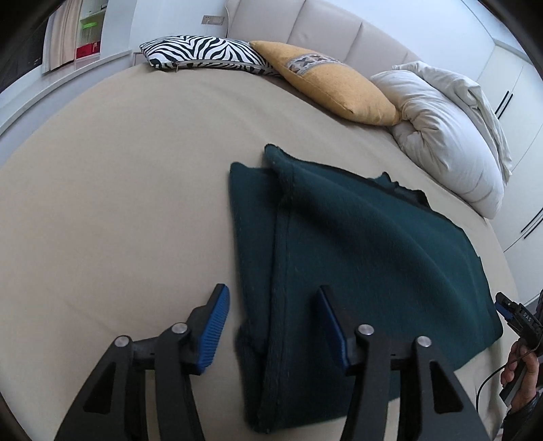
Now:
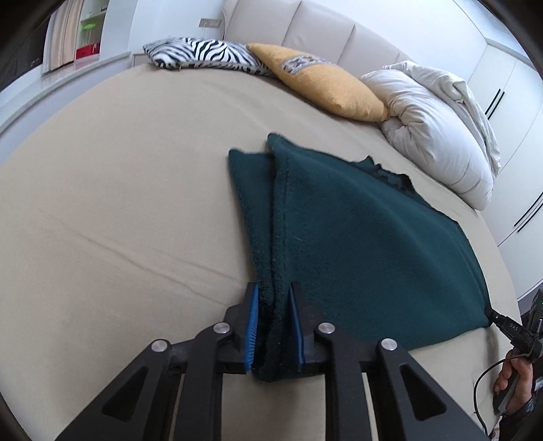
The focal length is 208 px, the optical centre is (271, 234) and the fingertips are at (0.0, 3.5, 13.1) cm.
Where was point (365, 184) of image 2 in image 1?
[382, 205]
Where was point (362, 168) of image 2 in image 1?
[377, 185]
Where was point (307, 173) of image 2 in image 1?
[318, 193]
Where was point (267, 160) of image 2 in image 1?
[270, 176]
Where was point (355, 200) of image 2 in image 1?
[373, 226]
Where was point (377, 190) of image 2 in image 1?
[393, 213]
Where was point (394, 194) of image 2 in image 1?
[410, 216]
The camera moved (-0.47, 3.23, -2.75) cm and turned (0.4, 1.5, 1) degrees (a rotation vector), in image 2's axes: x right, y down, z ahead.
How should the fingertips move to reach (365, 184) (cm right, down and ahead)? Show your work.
Match in image 1: (382, 205)
Lens distortion: too large to triangulate
Depth ~ 23.8 cm
Right of the camera ~ 11.9 cm
Down from the camera ~ -6.3 cm
Offset = (right, down, depth) - fingertips = (11.9, -6.3, 23.8) - (0.0, 3.5, 13.1) = (11.9, -9.8, 10.7) cm
Would the fingertips close on that exact spot? no
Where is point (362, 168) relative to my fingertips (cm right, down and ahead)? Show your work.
Match in image 1: (377, 185)
Lens distortion: too large to triangulate
Depth ~ 27.2 cm
Right of the camera ~ 13.3 cm
Down from the camera ~ -9.6 cm
Offset = (right, down, depth) - fingertips = (13.3, -9.6, 27.2) - (0.0, 3.5, 13.1) = (13.3, -13.1, 14.1) cm
Would the fingertips close on that exact spot? no
